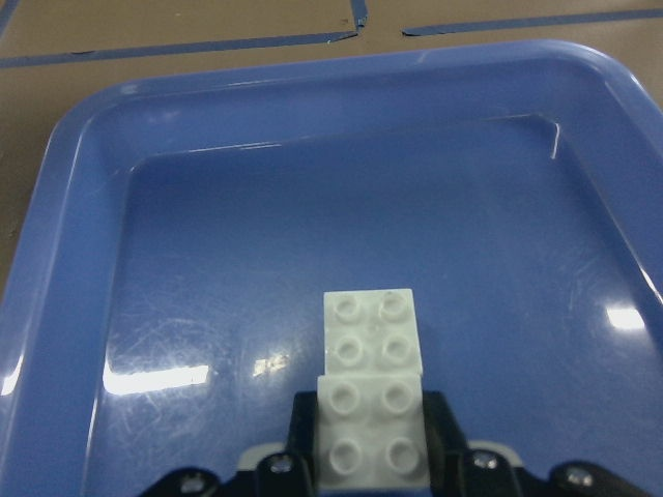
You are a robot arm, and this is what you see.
### The block at (371,337) width in centimetres?
3.1 cm.

